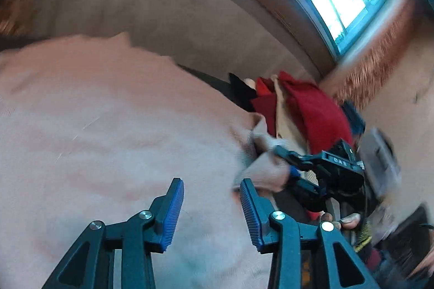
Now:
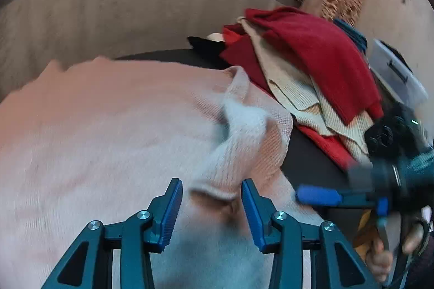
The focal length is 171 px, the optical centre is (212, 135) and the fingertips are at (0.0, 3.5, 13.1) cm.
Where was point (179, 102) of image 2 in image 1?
[221, 124]
